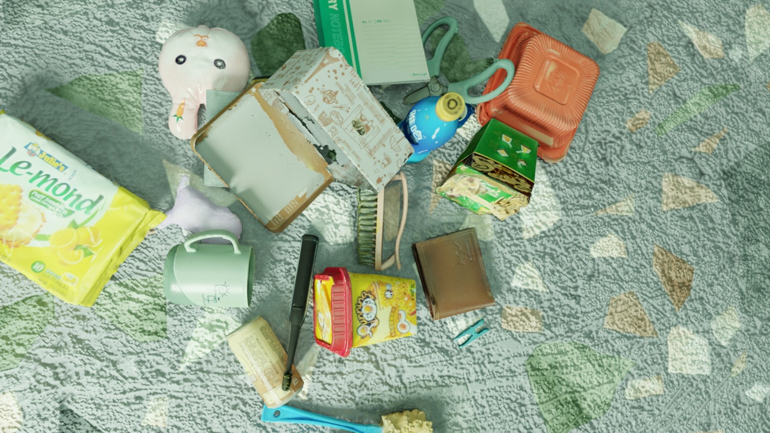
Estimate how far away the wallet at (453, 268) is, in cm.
82.1
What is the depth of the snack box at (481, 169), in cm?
80.8
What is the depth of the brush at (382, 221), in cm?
79.0
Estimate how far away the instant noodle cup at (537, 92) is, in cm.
84.2
